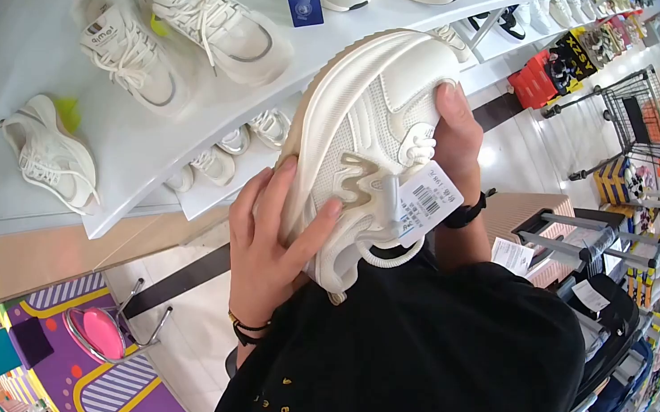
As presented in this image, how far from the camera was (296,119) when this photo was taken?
0.20 meters

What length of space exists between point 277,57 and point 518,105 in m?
1.80

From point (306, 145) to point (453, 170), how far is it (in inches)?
5.97

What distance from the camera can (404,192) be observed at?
0.20 meters

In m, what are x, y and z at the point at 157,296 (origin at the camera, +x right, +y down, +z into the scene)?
(-1.104, 0.584, 1.446)

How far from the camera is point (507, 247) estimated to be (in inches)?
29.30

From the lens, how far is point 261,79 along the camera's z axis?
306 millimetres

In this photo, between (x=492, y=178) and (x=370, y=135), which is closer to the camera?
(x=370, y=135)

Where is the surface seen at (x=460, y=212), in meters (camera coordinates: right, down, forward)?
(0.158, 0.007, 0.304)

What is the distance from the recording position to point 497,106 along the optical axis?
1.47 m

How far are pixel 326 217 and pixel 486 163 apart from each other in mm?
1497

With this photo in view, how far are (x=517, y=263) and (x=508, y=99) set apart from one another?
122.5cm

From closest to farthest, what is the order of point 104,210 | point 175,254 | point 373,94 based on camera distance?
point 373,94 → point 104,210 → point 175,254

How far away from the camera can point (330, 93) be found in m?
0.19

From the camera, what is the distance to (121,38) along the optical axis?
0.647 feet

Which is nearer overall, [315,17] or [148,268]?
[315,17]

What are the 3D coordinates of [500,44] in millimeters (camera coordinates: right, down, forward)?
(578, -529, 659)

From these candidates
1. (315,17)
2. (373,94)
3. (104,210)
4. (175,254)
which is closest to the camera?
(373,94)

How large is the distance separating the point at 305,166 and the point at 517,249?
825 millimetres

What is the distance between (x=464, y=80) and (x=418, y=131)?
1493 mm

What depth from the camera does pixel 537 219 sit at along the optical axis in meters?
0.74

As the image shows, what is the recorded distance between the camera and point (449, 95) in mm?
176

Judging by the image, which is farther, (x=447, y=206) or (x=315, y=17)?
(x=315, y=17)
